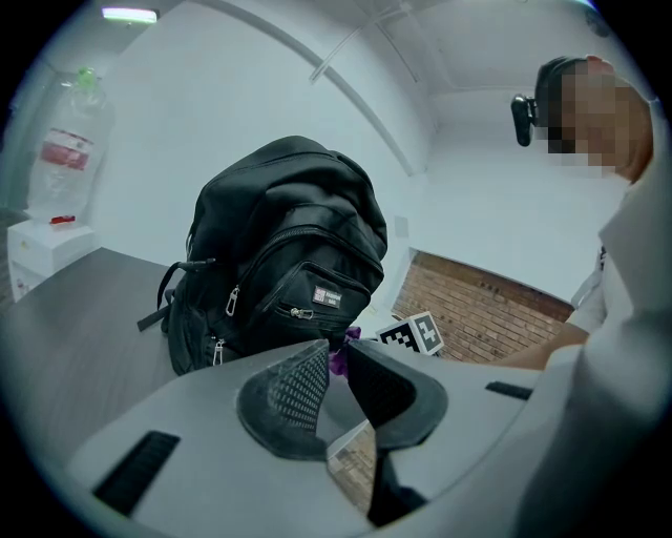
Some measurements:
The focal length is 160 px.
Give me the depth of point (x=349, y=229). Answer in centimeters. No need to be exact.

23 centimeters

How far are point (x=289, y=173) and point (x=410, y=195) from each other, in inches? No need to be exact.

67 inches

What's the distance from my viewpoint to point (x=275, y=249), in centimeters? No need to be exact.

15 centimeters

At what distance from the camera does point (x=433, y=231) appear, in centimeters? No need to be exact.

137 centimeters

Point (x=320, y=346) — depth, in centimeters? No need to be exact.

10 centimeters

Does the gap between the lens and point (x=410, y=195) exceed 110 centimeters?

yep

